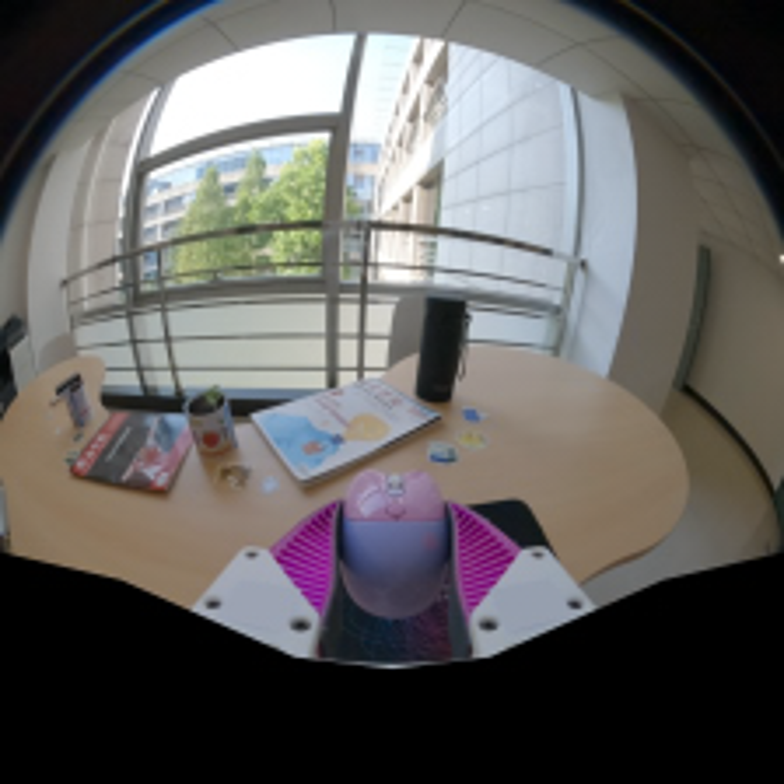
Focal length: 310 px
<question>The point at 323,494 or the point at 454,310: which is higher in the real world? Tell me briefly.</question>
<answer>It's the point at 454,310.</answer>
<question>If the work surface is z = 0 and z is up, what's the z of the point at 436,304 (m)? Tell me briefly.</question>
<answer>It's 0.19 m up.</answer>
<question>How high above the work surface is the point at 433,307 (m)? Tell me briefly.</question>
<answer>Its height is 0.19 m.</answer>
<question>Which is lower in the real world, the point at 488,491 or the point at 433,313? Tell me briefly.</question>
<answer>It's the point at 488,491.</answer>
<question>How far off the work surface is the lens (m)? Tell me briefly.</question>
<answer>It's 0.31 m up.</answer>
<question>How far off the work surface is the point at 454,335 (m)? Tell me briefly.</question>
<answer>Its height is 0.14 m.</answer>
